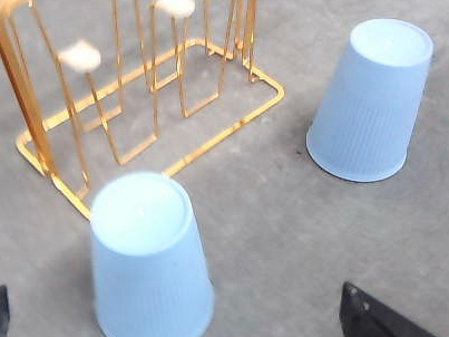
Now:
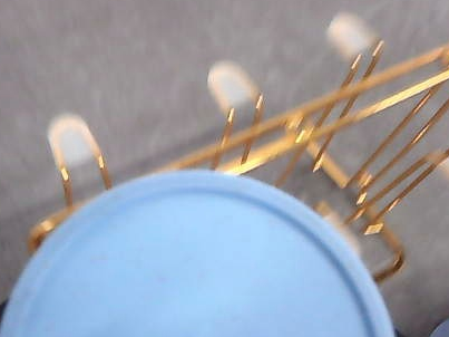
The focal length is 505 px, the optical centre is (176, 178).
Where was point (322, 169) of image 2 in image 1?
[214, 53]
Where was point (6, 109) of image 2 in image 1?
out of view
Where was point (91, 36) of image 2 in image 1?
[29, 13]
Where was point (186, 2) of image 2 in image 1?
out of view
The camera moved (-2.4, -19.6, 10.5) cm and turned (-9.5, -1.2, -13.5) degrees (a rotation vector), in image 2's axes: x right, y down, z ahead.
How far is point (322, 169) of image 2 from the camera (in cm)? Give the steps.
In image 1: (214, 53)
Lens distortion: small
Without the rotation = (214, 53) rotated by (9.5, 1.2, 13.5) degrees = (267, -25)
Disparity in y = -25 - 169 = -194 px
Pixels from centre = -25 - 178 = -203 px
Depth = (focal length · move down - pixels from centre · move ahead) / disparity = (505 · (-19.6) - (-203) · 10.5) / (-194) = (-9898 - (-2131.5)) / (-194) = -7766.5 / (-194) = 40.0 cm
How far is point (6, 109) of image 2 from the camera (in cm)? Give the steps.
In image 1: out of view, so can't triangulate
Depth by eye ≈ 41.2 cm
